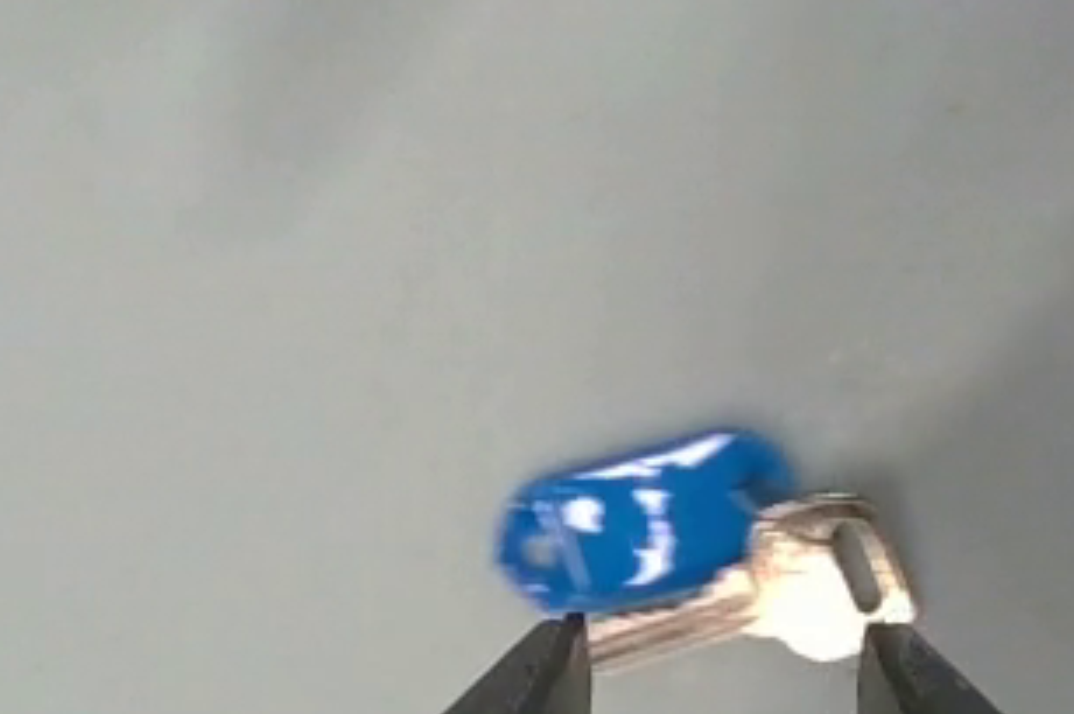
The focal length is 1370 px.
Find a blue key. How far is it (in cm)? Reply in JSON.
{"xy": [634, 530], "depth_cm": 20.6}
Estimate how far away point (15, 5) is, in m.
0.234
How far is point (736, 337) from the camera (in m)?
0.206
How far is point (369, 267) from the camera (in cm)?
22.0
